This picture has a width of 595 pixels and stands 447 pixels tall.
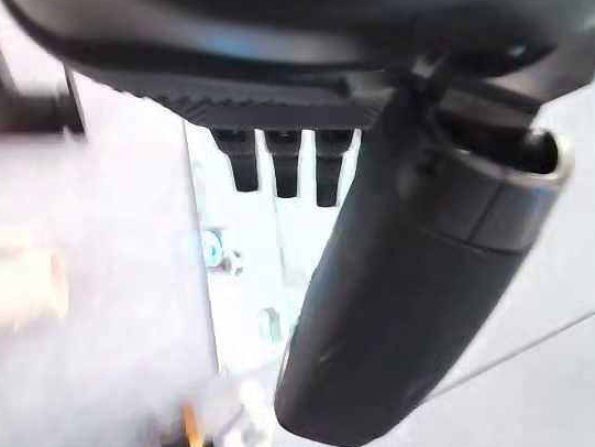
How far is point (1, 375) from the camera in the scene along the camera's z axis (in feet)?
1.315

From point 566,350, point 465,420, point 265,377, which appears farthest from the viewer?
point 566,350

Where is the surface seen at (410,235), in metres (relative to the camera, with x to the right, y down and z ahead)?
(0.021, 0.002, 0.059)

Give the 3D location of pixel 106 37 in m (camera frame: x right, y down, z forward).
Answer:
(-0.027, -0.026, 0.049)

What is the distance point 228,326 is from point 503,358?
66.7 centimetres

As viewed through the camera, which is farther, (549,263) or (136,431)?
(549,263)

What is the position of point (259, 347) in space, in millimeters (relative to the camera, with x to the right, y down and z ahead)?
(-62, 202, 526)

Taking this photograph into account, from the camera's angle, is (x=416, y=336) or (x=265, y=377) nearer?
(x=416, y=336)

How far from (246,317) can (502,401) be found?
667 millimetres

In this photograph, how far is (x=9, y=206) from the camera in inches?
16.46

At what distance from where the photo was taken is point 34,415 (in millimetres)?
411

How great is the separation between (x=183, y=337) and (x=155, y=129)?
31.0 cm

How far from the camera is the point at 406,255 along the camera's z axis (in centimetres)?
6.1

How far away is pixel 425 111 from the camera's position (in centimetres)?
5.4

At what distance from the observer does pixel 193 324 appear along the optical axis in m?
0.500

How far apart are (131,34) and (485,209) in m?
0.060

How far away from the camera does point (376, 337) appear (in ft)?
0.232

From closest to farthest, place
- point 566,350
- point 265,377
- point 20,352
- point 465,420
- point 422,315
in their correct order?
point 422,315 → point 20,352 → point 265,377 → point 465,420 → point 566,350

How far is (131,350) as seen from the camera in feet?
1.525

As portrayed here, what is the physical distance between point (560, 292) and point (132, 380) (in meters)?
1.011

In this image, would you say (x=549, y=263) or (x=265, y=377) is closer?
(x=265, y=377)

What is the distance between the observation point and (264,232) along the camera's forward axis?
0.540 metres

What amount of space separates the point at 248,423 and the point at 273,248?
0.940 feet
